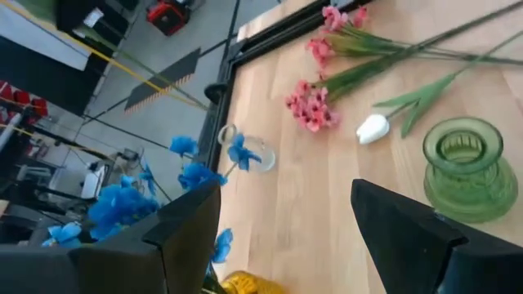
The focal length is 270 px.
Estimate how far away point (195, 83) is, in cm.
286.2
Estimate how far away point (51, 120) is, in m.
4.086
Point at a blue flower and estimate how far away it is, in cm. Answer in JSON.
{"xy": [240, 154], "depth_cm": 23.6}
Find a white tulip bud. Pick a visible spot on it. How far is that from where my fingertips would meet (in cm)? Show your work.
Where the fingertips would meet: at (288, 195), depth ≈ 11.0 cm
White tulip bud: at (374, 127), depth ≈ 37.3 cm
Ahead = object depth − fingertip depth = 37.3 − 11.0 = 26.3 cm
Right of the fingertips ≈ 14.7 cm
Down from the fingertips ≈ -5.0 cm
Straight-line distance = √(ahead² + right² + down²) = √(26.3² + 14.7² + (-5.0)²) = 30.5 cm
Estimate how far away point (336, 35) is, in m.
0.470
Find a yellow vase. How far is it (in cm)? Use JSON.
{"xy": [249, 281], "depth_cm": 32.8}
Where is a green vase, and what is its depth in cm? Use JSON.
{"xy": [462, 142], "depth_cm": 20.9}
